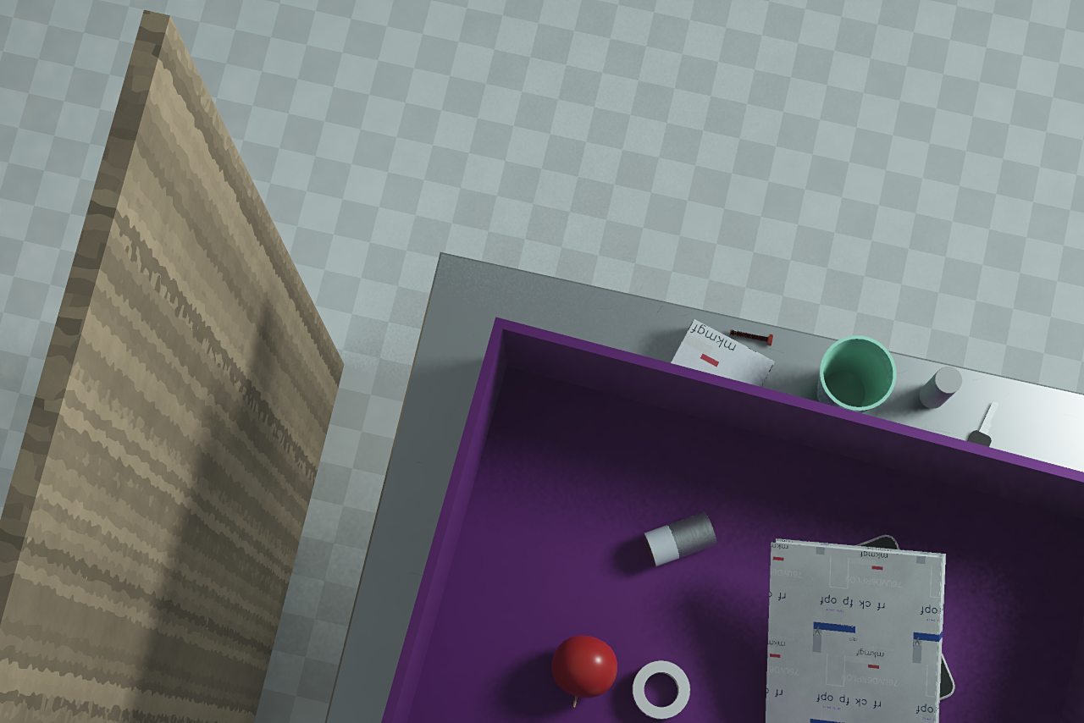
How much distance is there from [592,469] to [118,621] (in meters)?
0.462

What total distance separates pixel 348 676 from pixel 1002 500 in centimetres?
63.6

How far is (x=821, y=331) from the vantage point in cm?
278.3

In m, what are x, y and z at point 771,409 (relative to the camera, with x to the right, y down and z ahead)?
(0.204, 0.043, 1.816)

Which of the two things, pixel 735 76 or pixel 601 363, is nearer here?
pixel 601 363

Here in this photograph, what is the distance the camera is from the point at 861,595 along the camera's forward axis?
1808mm

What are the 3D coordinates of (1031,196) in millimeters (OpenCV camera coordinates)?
(676, -227, 2820)

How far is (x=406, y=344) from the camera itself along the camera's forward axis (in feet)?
9.126

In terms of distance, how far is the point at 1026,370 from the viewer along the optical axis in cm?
277.1

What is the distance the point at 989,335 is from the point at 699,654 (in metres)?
1.043

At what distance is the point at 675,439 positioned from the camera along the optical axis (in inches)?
76.33

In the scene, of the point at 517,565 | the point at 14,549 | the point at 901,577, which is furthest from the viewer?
the point at 517,565

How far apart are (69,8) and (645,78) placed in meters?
0.818

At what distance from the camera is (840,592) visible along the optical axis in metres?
1.814

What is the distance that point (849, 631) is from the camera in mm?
1815

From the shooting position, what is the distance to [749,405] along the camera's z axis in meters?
1.827

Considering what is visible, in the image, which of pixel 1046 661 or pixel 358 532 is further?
pixel 358 532

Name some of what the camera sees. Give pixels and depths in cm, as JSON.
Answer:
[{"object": "bolt", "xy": [753, 336], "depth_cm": 195.3}, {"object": "battery", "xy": [680, 538], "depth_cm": 188.7}]
